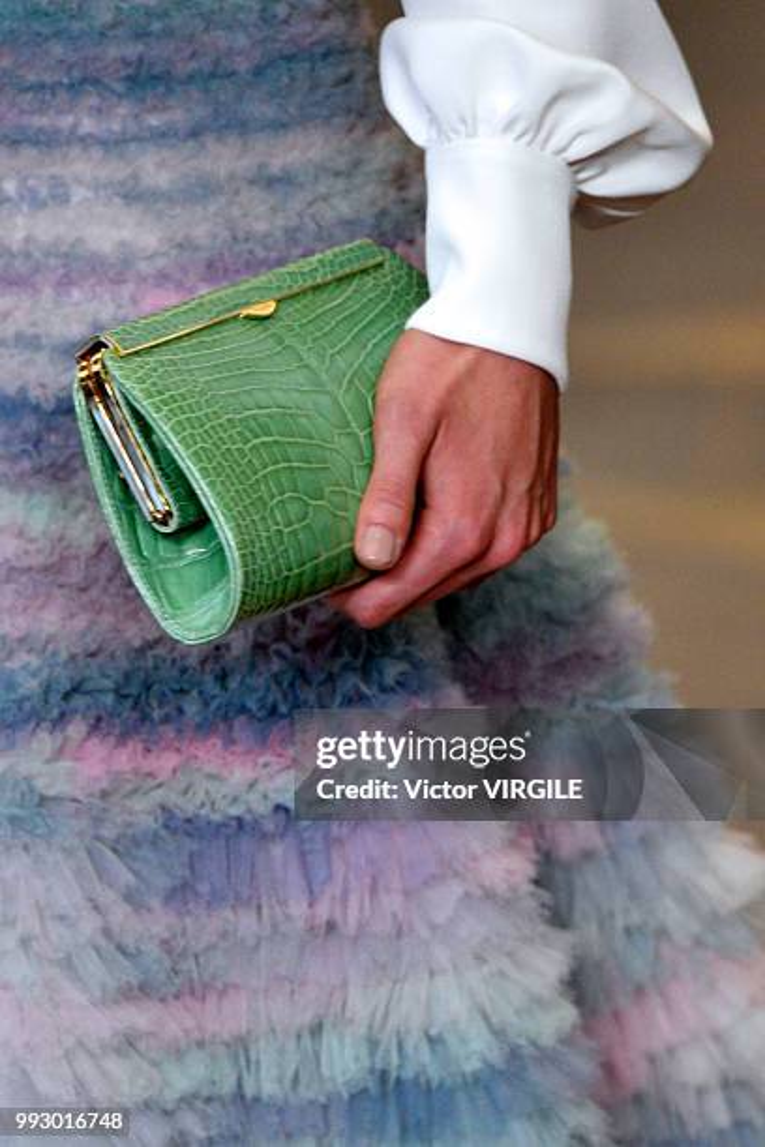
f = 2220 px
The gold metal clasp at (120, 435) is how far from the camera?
Close to 95.0 cm.
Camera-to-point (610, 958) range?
It's roughly 109.4 cm from the lens.
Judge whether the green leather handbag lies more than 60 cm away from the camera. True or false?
true
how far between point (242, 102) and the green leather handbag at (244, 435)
Around 24.1 cm, point to point.
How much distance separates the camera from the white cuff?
99.6 cm.
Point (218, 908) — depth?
Close to 100.4 cm.
